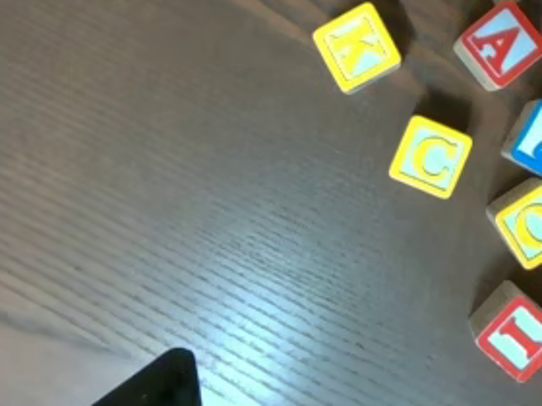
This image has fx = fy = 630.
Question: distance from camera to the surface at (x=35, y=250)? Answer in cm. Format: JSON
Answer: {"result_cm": 34.3}

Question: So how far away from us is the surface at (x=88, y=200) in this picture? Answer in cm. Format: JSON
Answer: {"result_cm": 33.4}

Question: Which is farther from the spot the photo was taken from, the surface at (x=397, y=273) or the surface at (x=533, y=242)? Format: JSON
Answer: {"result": "surface at (x=397, y=273)"}

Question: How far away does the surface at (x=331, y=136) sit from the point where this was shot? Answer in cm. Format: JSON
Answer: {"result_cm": 30.7}

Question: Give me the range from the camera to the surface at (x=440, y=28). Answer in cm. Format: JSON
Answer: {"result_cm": 29.0}

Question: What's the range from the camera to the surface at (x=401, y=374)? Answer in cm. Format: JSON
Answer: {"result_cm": 31.5}

